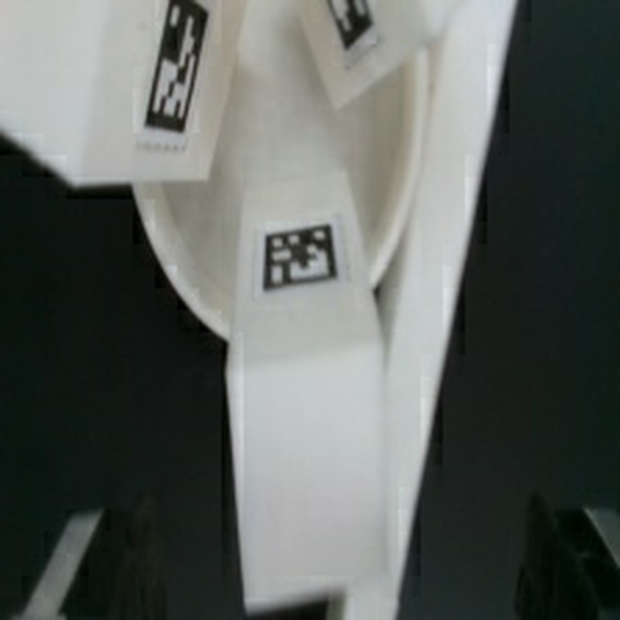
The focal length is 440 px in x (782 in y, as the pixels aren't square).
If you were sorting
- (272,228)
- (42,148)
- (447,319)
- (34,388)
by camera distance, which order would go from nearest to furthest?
1. (42,148)
2. (272,228)
3. (447,319)
4. (34,388)

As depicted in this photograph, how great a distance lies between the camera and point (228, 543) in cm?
19.8

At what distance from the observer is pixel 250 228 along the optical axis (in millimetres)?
129

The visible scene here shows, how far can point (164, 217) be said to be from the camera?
14.8 centimetres

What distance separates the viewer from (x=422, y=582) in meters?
0.21

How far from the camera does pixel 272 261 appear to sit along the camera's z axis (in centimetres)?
11.5

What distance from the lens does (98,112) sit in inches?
3.24

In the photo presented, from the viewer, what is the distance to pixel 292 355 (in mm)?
90

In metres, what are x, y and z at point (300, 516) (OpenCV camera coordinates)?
(-0.003, 0.025, 0.093)

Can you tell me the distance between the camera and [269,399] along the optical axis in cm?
8.9

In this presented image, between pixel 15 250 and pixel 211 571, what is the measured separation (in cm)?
11.0

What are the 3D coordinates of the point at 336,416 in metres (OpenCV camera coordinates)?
(0.004, 0.013, 0.090)

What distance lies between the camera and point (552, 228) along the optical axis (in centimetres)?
18.2

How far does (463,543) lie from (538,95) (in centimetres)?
11.5

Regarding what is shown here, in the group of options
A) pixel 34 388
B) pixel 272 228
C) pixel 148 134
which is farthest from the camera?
pixel 34 388

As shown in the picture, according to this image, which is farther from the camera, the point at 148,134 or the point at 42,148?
the point at 148,134

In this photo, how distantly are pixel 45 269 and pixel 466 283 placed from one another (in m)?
0.17

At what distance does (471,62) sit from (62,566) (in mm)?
133

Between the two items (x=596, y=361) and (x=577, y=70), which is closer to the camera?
(x=577, y=70)

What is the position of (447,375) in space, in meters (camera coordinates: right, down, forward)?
(0.058, 0.017, 0.190)

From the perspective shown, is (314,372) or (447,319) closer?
(314,372)

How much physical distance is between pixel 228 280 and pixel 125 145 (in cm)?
7.4

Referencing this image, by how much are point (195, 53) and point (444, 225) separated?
8.6 cm
